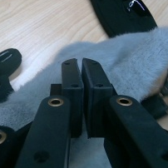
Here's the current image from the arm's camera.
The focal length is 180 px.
Input: Depth check: which is nearer the camera, pixel (124, 104) or pixel (38, 41)?
Output: Pixel (124, 104).
Input: Could you tell me how far apart pixel (124, 104) and pixel (36, 52) really are? I need it in metres.
Output: 0.191 metres.
Input: Depth-wise, pixel (54, 34) or pixel (141, 11): which comes first?
Output: Pixel (54, 34).
